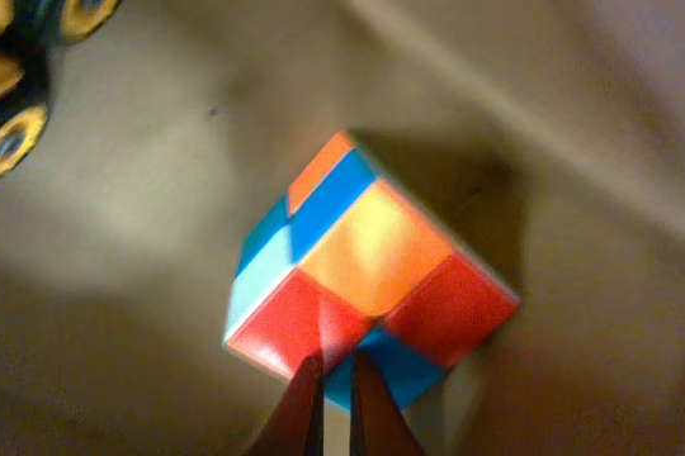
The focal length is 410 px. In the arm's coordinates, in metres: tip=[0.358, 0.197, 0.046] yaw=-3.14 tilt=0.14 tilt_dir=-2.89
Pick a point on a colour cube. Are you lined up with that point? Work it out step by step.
Colour cube: at (359, 279)
Spot straight below the gripper: (306, 267)
Error right in the image ≈ 0.007 m
Error up in the image ≈ 0.025 m (measured in the arm's xy plane; from this camera angle, the point appears below the landing spot)
Image right, in the arm's axes = (cos(yaw), sin(yaw)) = (cos(-3.14), sin(-3.14)) = (-1.000, -0.002)
Image up, in the arm's axes = (-sin(yaw), cos(yaw)) = (0.002, -1.000)
Move = error right × image right + error up × image up = 0.007 × (-1.000, -0.002) + 0.025 × (0.002, -1.000) = (-0.007, -0.025) m
Goal = tip + move = (0.358, 0.197) + (-0.007, -0.025) = (0.351, 0.172) m
Distance to move = √((-0.007)² + (-0.025)²) = 0.026 m
Lined up (within 0.02 m)? 0.026 ≥ 0.02, so no
